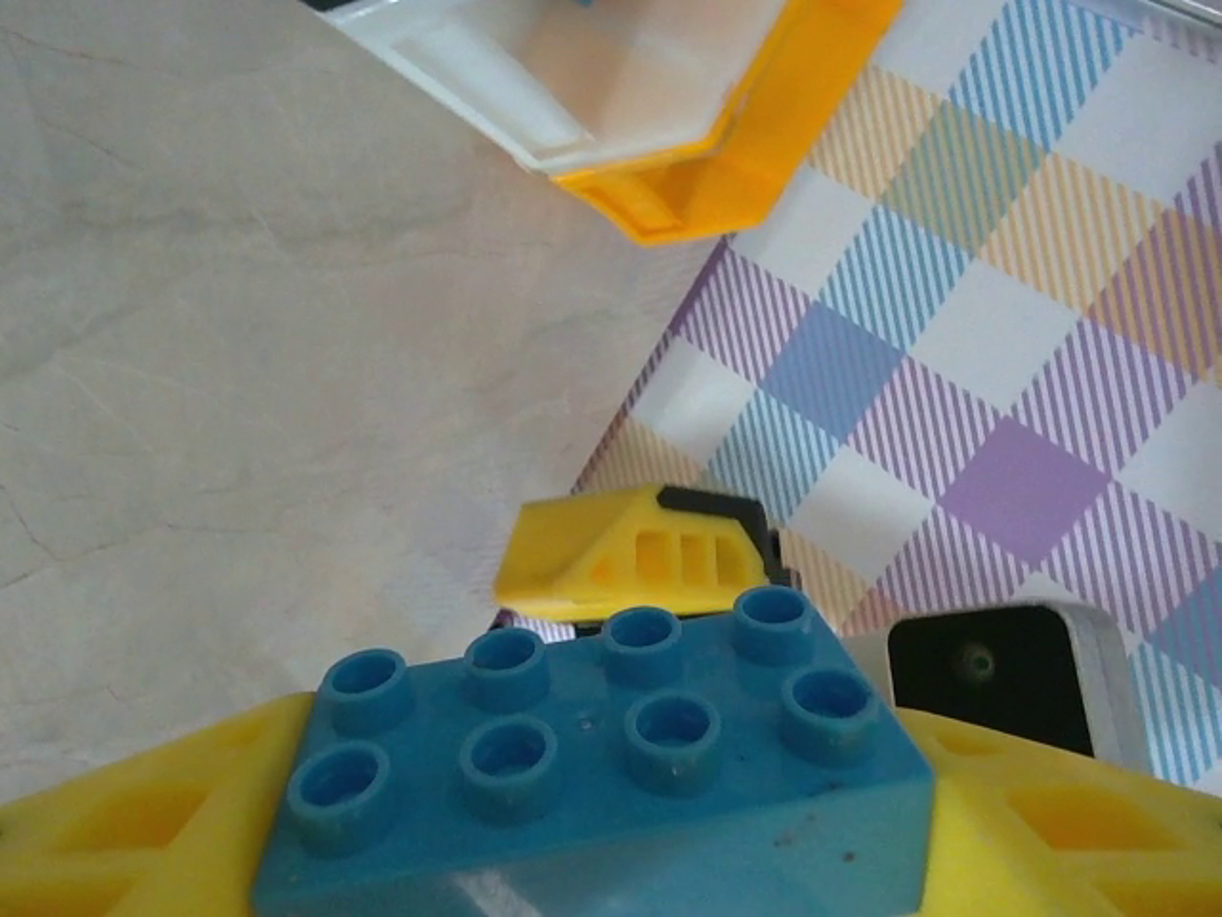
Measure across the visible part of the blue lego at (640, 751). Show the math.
True span ≈ 6.3 cm
Edge pixels: (298, 751), (917, 751)
Span in pixels = 917 − 298 = 619 px
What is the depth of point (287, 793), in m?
0.068
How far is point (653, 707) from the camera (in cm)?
7.5
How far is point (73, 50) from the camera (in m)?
0.166
